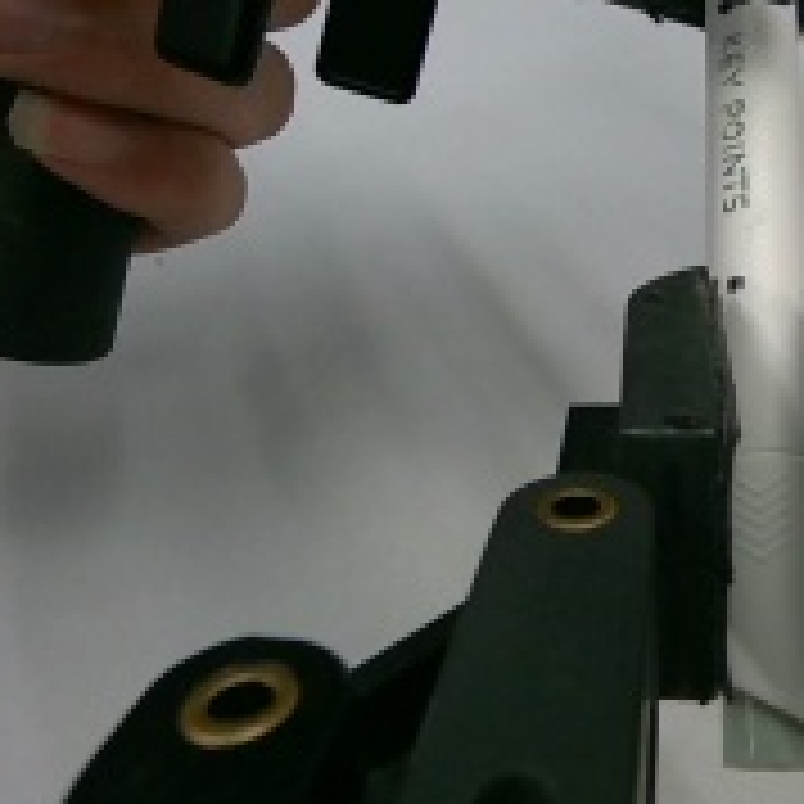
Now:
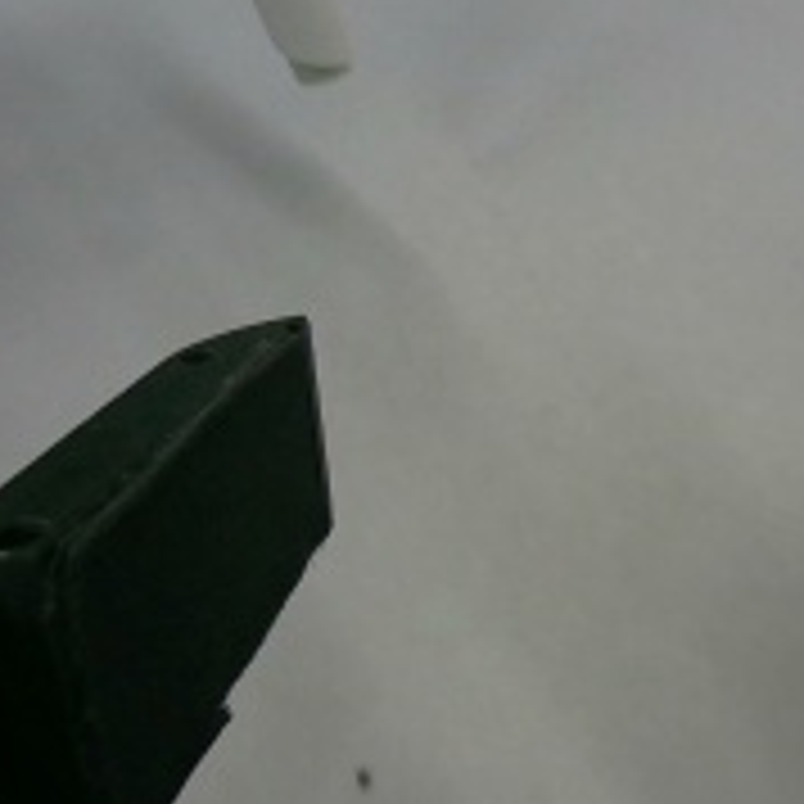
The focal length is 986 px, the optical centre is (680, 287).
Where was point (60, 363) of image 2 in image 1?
[359, 581]
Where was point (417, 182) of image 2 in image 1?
hidden
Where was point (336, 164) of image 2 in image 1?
hidden
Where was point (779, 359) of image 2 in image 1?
out of view
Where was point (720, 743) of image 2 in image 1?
out of view
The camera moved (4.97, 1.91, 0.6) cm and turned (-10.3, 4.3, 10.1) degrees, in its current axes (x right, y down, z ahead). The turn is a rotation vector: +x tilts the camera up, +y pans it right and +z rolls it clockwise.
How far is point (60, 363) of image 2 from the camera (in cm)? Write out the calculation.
In image 1: (359, 581)
Lens distortion: small
Without the rotation = (359, 581) rotated by (10.3, -4.3, -10.1) degrees = (331, 458)
Parallax in x = 331 − 60 = 271 px
Pixels from centre = 331 − 680 = -349 px
Depth = (focal length × move right − pixels from centre × move ahead) / parallax = (986 × 4.97 − (-349) × 0.6) / 271 = (4900.42 − (-209.4)) / 271 = 5109.82 / 271 = 18.9 cm
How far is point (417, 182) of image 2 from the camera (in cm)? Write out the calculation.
In image 1: hidden, so can't triangulate
Depth ≈ 21.0 cm
